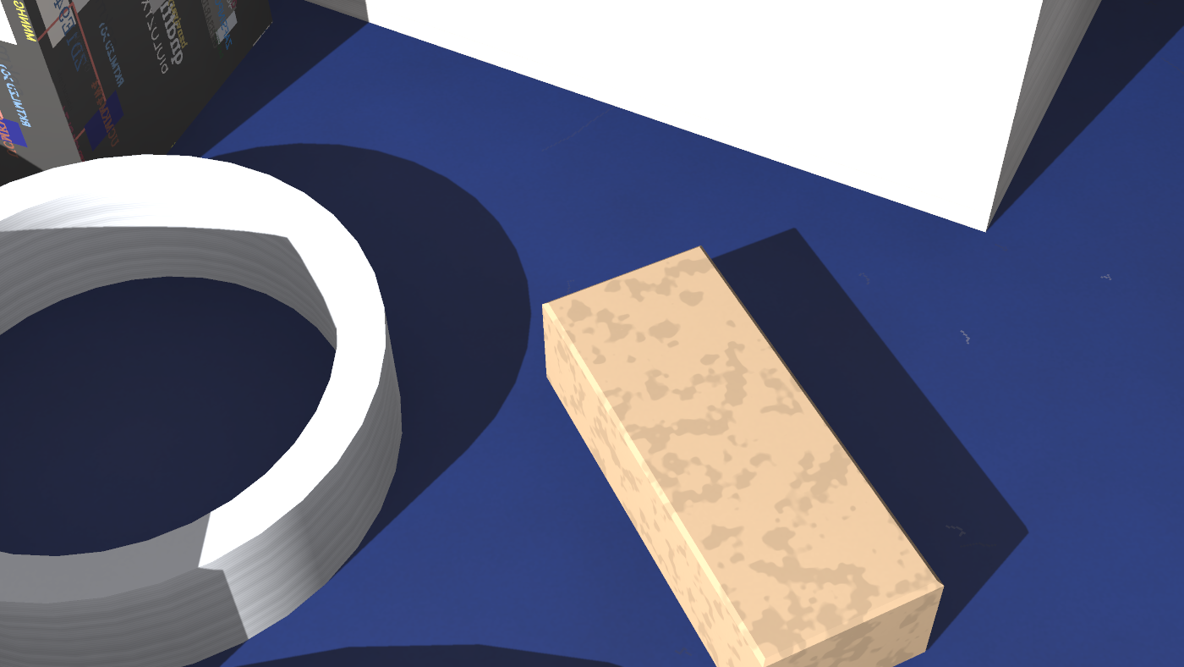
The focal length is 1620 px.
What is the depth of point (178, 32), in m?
0.315
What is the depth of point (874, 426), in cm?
27.9
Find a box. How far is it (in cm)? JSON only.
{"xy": [735, 475], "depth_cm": 24.7}
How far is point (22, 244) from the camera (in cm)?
28.6
